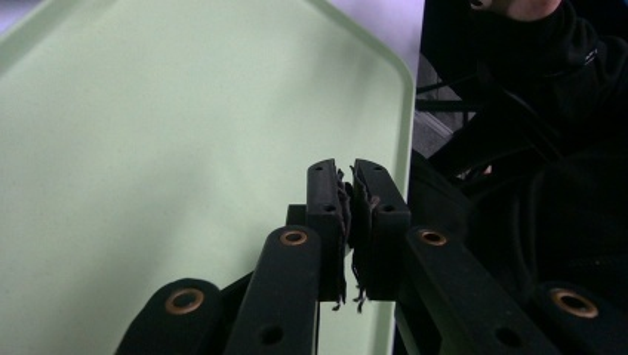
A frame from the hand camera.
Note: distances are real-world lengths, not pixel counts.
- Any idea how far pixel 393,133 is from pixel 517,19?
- 16.2cm
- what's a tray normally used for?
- Carrying or holding items
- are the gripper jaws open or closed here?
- They're closed, or very nearly so.
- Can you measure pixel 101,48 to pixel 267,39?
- 12.3cm
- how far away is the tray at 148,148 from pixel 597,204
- 37.7cm
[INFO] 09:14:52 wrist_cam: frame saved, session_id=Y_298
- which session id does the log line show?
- Y_298
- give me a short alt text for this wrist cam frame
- Black gripper over a pale green tray
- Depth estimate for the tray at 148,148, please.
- 18.5cm
